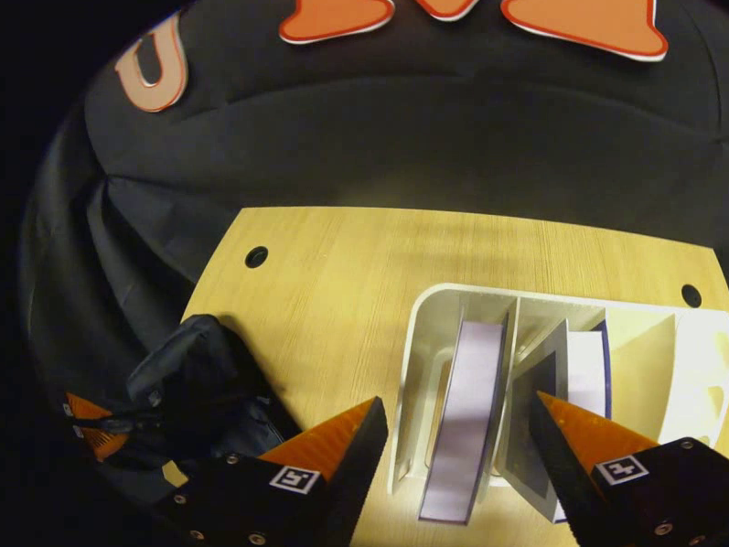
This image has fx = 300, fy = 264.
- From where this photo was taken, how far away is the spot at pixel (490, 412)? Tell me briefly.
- About 14.0 cm from the camera.
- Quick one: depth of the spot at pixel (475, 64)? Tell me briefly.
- 19.9 cm.
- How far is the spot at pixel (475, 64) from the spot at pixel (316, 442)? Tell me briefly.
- They're about 34.2 cm apart.
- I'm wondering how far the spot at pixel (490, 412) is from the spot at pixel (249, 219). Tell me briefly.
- Estimated: 68.2 cm.
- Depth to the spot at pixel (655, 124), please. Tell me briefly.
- Maybe 15.4 cm.
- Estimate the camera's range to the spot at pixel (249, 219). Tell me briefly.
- Roughly 67.0 cm from the viewpoint.
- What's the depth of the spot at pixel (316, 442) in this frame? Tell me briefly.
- Its depth is about 10.5 cm.
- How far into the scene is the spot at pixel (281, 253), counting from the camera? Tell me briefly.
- Roughly 56.7 cm.
